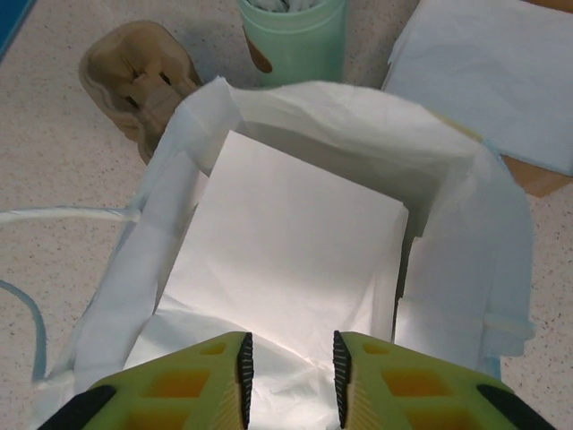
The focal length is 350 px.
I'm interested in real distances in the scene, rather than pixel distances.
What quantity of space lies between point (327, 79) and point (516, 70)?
201 mm

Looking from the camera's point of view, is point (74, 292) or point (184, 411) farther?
point (74, 292)

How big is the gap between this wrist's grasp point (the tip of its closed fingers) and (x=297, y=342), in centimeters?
8.1

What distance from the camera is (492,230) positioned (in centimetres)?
13.4

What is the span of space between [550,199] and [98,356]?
1.443 feet

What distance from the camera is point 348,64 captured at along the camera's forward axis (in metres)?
0.44

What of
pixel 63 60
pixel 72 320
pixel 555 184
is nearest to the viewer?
pixel 555 184

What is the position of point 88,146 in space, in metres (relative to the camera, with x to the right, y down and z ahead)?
(-0.260, -0.094, 0.453)

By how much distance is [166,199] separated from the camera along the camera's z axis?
0.16 metres

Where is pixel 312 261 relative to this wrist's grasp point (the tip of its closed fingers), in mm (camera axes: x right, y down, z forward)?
(10, -15, 73)

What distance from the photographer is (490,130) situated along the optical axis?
35.7cm

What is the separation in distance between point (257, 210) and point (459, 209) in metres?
0.09

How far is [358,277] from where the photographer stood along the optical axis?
166 millimetres

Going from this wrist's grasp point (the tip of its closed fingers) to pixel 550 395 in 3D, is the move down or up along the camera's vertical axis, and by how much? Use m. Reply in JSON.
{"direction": "down", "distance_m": 0.135}

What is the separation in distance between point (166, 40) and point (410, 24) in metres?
0.27

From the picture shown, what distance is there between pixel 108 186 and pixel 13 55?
271mm

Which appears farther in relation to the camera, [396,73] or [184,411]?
[396,73]

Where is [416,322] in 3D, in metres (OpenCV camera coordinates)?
(0.056, 0.045, 0.152)

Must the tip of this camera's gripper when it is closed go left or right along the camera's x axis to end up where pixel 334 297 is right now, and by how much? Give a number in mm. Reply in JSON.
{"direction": "right", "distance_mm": 21}

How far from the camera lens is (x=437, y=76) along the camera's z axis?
0.37 metres

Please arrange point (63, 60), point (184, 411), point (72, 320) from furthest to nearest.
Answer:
point (63, 60) → point (72, 320) → point (184, 411)

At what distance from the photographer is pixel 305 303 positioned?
0.17m

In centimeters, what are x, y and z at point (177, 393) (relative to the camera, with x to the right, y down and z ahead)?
(-2.3, 3.7, 7.3)

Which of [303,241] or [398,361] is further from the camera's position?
[303,241]

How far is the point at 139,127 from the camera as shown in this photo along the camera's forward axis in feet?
1.13

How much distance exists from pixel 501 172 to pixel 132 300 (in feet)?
0.52

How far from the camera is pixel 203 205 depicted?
0.548 feet
